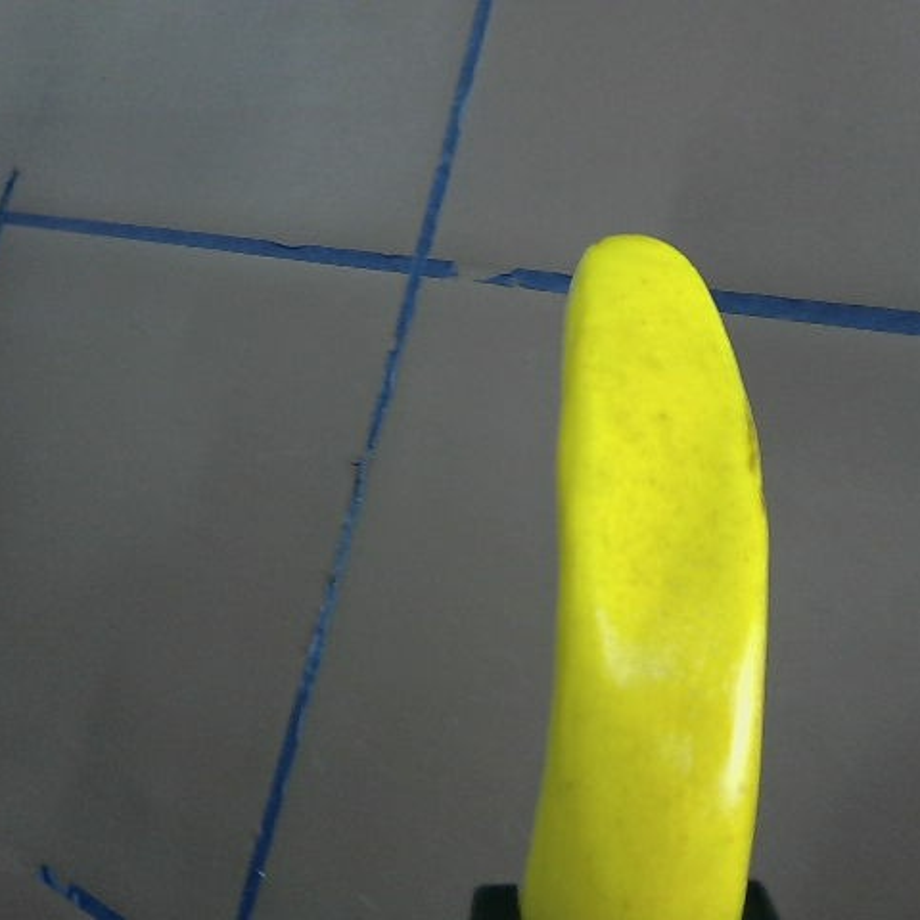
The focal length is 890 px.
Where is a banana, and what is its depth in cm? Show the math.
Pixel: (652, 767)
Endpoints: (561, 576), (765, 592)
Apparent size = sqrt((765 - 561)**2 + (592 - 576)**2) = 205 px
True size ~ 2.9 cm
Depth = focal length * true size / apparent size = 890 * 2.9 / 205 = 12.6 cm
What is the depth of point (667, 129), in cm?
42.8
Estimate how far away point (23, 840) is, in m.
0.547
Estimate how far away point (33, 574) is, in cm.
58.5
